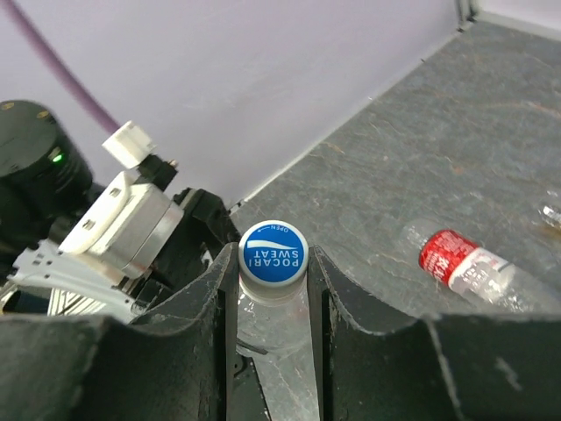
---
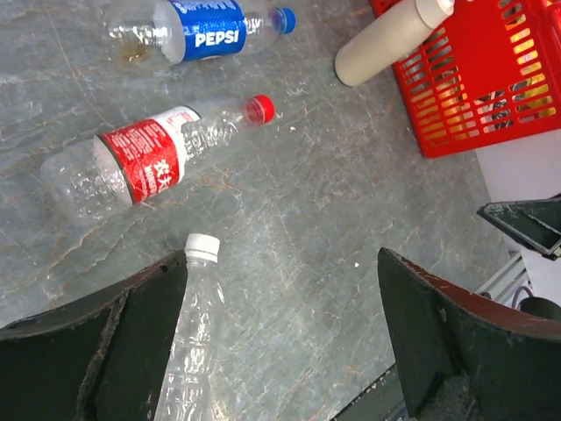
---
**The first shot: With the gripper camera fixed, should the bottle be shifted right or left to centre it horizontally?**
left

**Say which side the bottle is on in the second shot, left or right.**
left

